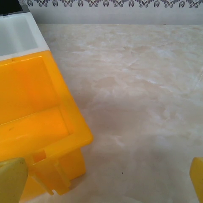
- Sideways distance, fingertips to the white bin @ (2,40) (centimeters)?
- 16.0 cm to the left to line up with the white bin @ (2,40).
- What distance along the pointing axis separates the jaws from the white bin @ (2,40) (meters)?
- 0.199 m more.
